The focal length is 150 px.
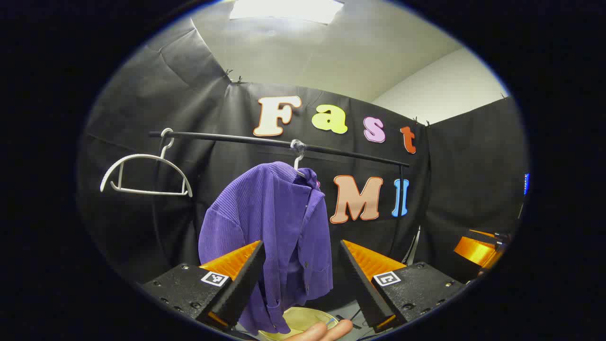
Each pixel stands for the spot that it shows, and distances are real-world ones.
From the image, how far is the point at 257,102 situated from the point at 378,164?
84.9 cm

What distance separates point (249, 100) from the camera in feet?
2.62

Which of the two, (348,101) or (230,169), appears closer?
(230,169)

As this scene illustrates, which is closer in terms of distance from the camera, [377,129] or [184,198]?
[184,198]

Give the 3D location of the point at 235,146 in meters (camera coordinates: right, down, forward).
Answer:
(-0.358, -0.166, 0.735)

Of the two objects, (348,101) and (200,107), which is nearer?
(200,107)

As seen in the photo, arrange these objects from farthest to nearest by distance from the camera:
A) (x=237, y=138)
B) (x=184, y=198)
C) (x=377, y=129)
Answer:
1. (x=377, y=129)
2. (x=184, y=198)
3. (x=237, y=138)

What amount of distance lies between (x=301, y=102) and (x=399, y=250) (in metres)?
1.26

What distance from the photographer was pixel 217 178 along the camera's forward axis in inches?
26.50

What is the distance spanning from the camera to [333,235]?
0.73 m

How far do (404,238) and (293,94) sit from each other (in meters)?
1.29

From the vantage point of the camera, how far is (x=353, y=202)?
2.492 feet

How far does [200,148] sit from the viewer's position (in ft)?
1.98

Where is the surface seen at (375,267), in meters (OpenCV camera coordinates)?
(0.055, 0.080, 0.084)

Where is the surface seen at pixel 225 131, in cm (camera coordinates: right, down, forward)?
(-43.5, -27.3, 74.1)

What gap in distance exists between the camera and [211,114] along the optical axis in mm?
666

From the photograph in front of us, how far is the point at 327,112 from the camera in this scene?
85.2 centimetres

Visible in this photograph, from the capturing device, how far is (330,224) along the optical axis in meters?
0.73

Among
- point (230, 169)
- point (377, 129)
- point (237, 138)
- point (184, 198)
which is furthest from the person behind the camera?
point (377, 129)

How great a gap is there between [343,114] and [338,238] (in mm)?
829

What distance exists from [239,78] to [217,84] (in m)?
0.26

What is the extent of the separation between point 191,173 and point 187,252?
453 millimetres

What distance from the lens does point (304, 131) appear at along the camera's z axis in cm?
80.0
